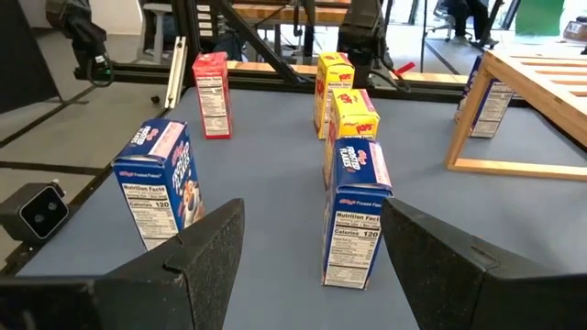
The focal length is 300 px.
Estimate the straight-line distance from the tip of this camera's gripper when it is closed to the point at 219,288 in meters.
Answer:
0.044

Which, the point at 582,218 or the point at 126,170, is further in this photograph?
the point at 582,218

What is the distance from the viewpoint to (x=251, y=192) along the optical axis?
0.389m

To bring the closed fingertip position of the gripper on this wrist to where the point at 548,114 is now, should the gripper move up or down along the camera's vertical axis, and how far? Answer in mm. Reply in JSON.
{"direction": "up", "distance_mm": 60}

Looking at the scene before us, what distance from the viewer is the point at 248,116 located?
560mm

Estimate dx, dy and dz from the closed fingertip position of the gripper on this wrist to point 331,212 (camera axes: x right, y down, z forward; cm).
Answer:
(2.1, 1.9, 12.0)

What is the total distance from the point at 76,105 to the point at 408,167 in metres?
2.863

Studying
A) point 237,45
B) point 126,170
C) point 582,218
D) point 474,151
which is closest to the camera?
point 126,170

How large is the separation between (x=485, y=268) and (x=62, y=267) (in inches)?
14.27

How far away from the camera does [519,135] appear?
531 millimetres

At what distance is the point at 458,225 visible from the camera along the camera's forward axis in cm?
35.2

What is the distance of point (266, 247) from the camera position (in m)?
0.318

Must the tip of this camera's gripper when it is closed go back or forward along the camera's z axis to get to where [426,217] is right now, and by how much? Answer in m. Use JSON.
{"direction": "back", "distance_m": 0.023}

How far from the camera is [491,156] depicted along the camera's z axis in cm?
47.3

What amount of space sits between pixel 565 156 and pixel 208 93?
57.5 cm

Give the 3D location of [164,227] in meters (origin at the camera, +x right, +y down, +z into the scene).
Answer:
(-0.116, 0.059, 0.272)

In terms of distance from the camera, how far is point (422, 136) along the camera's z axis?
52.0 centimetres

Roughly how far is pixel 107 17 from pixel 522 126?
13.362 feet

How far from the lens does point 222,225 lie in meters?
0.082

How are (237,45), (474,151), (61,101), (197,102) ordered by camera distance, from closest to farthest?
(474,151) → (197,102) → (237,45) → (61,101)

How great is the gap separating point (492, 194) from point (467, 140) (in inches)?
5.72

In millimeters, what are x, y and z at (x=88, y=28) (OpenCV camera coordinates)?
(-435, -289, 633)

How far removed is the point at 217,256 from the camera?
0.077 metres

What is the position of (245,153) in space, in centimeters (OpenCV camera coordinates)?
(-7.0, -1.5, 46.2)

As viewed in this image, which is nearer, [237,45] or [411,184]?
[411,184]

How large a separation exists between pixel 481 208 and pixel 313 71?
0.489 metres

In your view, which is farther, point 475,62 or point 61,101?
point 61,101
